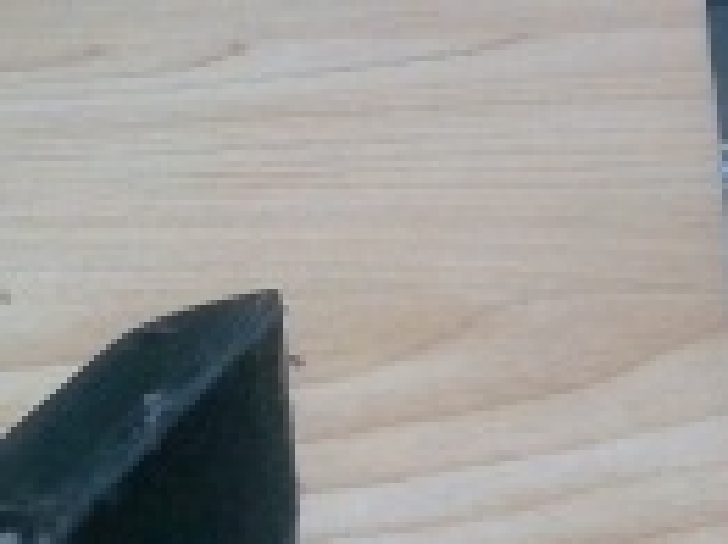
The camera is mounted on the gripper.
How far from the camera would you say the spot at pixel (30, 235) is? (in centimetres)
=> Roughly 24.2 cm.
Tell me how far it is between the spot at pixel (547, 480) and the spot at pixel (402, 80). (in centimetres)
=> I'd say 12.7 cm.
Can you tell how far the spot at pixel (636, 197) is from the camera? (in centimetres)
=> Maybe 22.3 cm.
Where along the depth axis is the spot at pixel (175, 80), counting from the camera? (in centimetres)
=> About 28.7 cm from the camera.
Let me know the depth of the spot at pixel (402, 80). (in centimetres)
=> It's about 27.3 cm away.
Which is farther from the spot the photo was taken from, the spot at pixel (419, 130) or the spot at pixel (547, 341)?
=> Looks like the spot at pixel (419, 130).
What's the camera's distance to the spot at pixel (547, 480)? (in centimetres)
=> About 17.0 cm from the camera.
Length of the straight line joining the spot at pixel (547, 341) and the spot at pixel (419, 130)? (in centimetres)
=> Somewhere around 7.5 cm.
